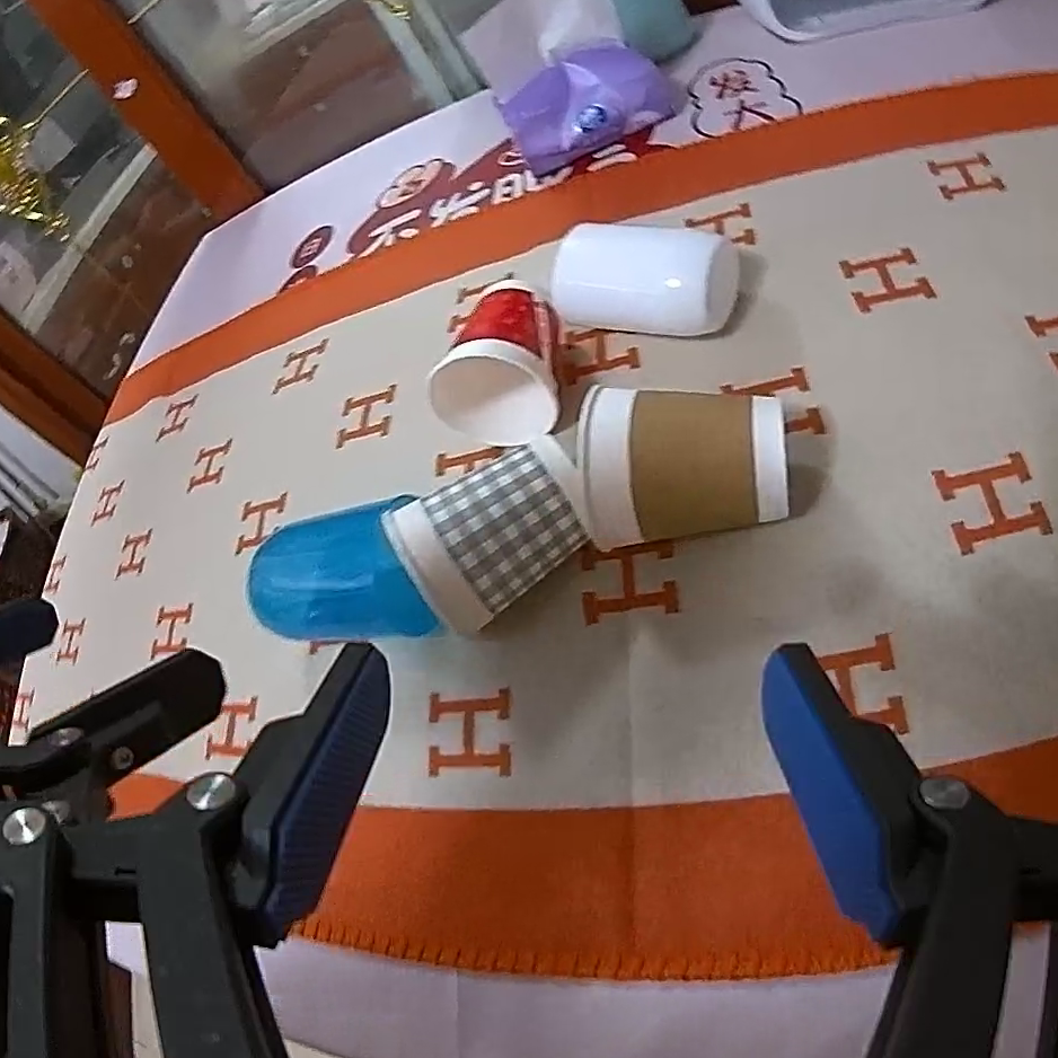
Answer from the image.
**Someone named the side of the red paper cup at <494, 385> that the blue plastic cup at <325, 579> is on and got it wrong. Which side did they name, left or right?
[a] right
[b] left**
a

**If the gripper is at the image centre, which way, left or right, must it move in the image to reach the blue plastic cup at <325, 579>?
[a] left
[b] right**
a

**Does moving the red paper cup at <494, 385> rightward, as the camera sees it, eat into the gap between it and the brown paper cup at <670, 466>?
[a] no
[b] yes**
b

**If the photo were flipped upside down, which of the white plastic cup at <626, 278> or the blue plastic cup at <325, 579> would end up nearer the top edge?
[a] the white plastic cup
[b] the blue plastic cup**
b

